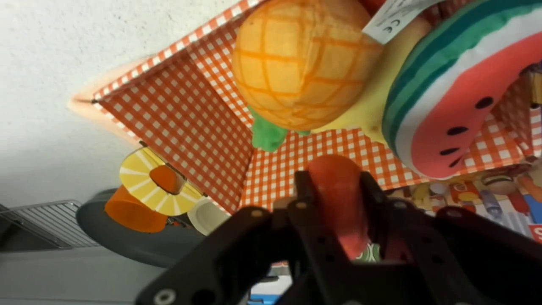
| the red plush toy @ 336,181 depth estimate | 15.3 cm |
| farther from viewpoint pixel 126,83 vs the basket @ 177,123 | The basket @ 177,123 |
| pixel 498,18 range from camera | 12.9 cm |
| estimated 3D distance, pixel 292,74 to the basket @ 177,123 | 16.0 cm |
